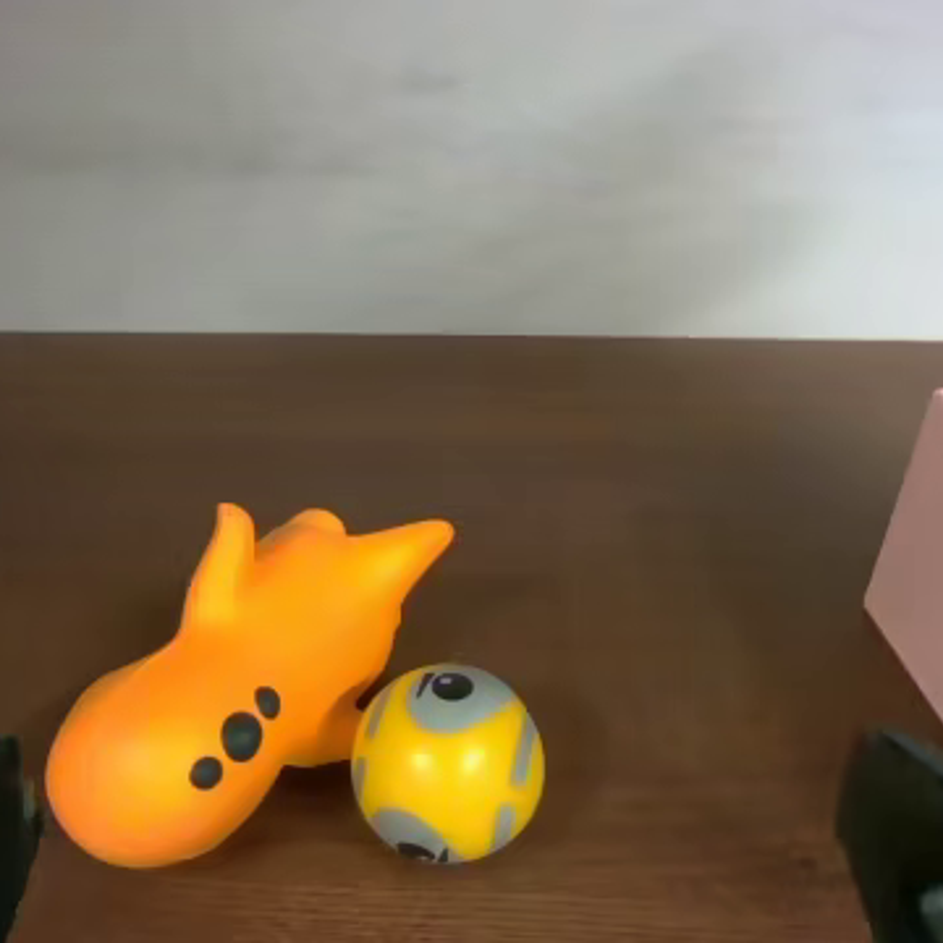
- If the yellow ball and the orange toy traded places, would the yellow ball end up to the left or right of the orange toy?
Options: right | left
- left
- Is the strip of image to the left of the orange toy narrower than the strip to its right?
Options: no | yes
- yes
